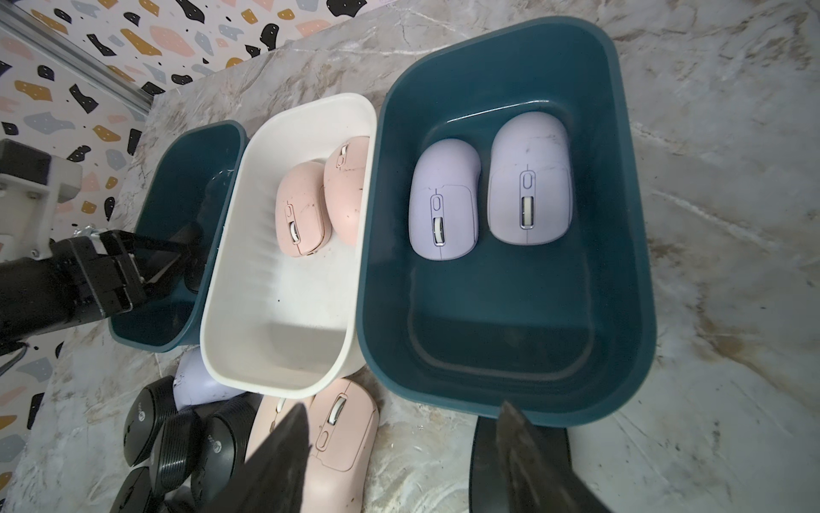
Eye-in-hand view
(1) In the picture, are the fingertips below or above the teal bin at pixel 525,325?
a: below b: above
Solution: a
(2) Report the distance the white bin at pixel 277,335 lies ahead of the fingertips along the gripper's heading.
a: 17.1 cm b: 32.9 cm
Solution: a
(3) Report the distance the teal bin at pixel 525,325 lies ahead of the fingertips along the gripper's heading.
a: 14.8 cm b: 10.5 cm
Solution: b
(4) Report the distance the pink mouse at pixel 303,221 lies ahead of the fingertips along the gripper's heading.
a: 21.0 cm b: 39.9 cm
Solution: a
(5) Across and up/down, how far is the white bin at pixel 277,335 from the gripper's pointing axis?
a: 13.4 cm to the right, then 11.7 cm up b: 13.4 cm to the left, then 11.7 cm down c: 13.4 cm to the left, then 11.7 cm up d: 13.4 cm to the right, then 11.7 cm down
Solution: b
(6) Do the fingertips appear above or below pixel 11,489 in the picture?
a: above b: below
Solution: a
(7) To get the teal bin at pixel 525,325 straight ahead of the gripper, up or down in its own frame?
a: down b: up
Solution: a
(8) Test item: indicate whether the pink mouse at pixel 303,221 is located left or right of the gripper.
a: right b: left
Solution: b
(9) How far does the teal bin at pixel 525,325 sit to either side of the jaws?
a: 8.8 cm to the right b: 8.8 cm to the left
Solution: a
